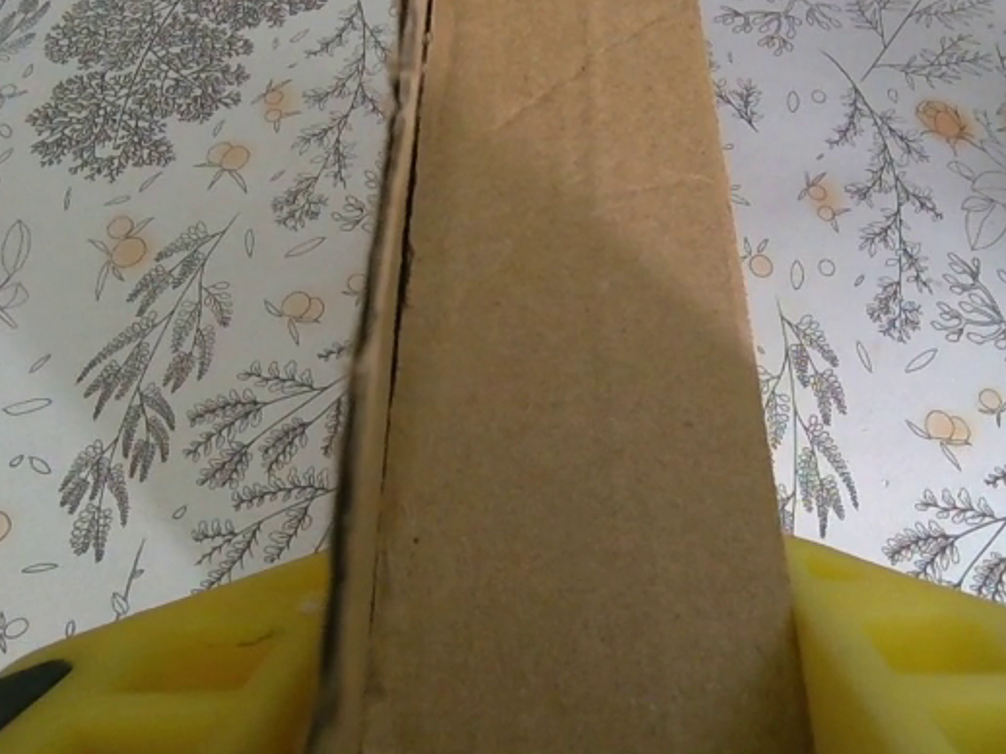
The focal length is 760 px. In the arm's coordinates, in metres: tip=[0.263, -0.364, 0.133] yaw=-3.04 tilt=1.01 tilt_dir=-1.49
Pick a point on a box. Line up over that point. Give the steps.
Box: at (566, 319)
Where the gripper would land: (566, 575)
Error right in the image ≈ -0.001 m
Error up in the image ≈ 0.019 m
Image right, in the arm's axes = (cos(yaw), sin(yaw)) = (cos(-3.04), sin(-3.04)) = (-0.995, -0.101)
Image up, in the arm's axes = (-sin(yaw), cos(yaw)) = (0.101, -0.995)
Move = error right * image right + error up * image up = -0.001 * (-0.995, -0.101) + 0.019 * (0.101, -0.995) = (0.003, -0.019) m
New position = tip + move = (0.263, -0.364) + (0.003, -0.019) = (0.266, -0.383) m
Distance to move = sqrt(0.003^2 + (-0.019)^2) = 0.019 m
Lined up before the move (within 0.02 m)? 0.019 < 0.02, so yes
